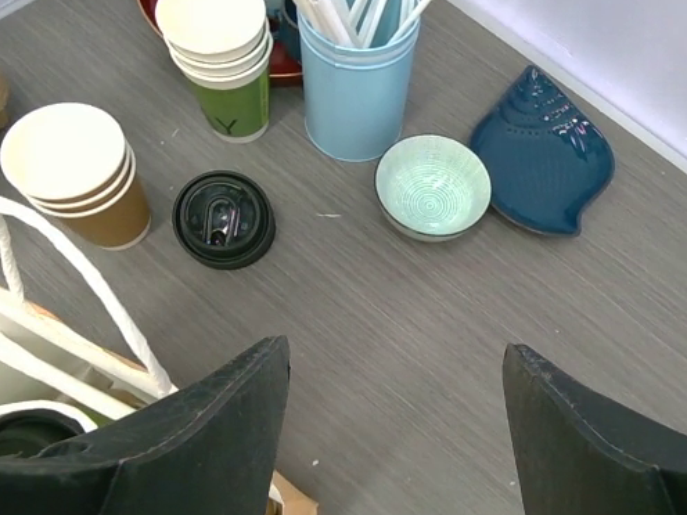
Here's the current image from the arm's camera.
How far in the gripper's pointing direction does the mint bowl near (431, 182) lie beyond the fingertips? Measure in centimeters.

35.3cm

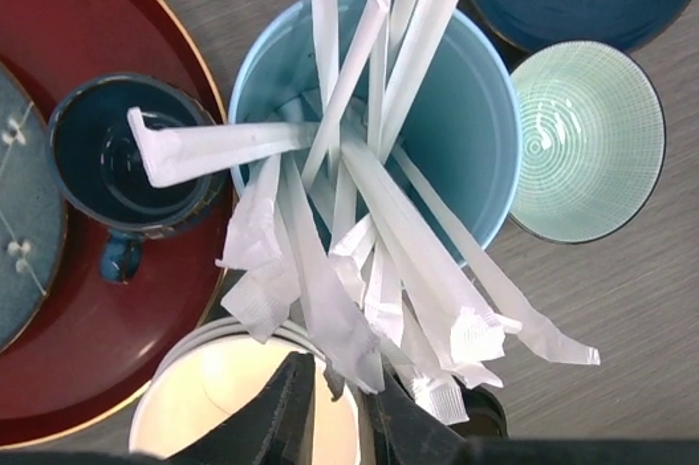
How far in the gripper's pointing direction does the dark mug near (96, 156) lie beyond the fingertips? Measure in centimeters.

16.4cm

